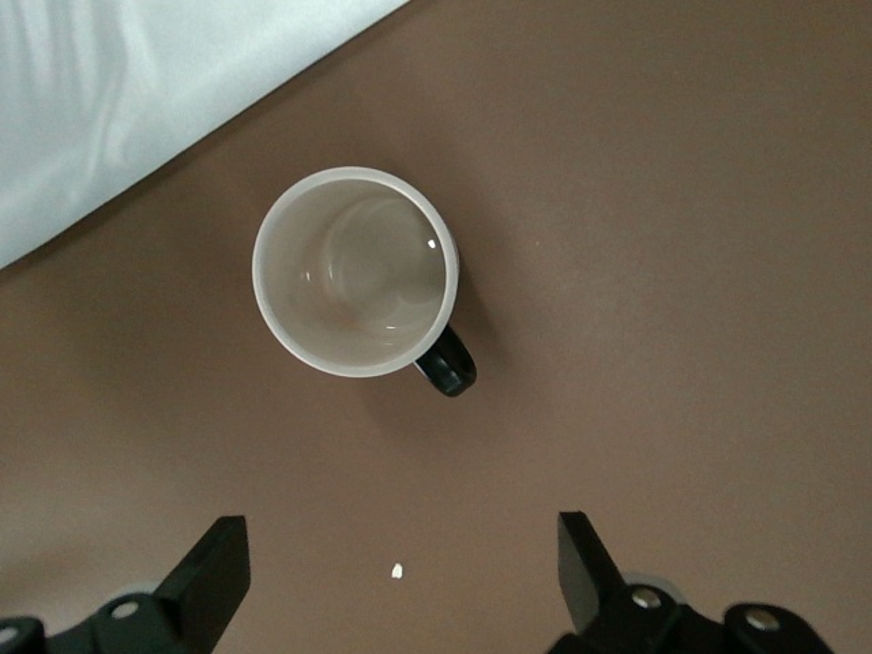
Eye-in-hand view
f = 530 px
Where would you grab the folded white cloth at (138, 96), its right or left side, to pull it out toward the nearest side edge of the image?
left
If the photo were rotated 180 degrees, which side would the folded white cloth at (138, 96) end up on, left or right?
right
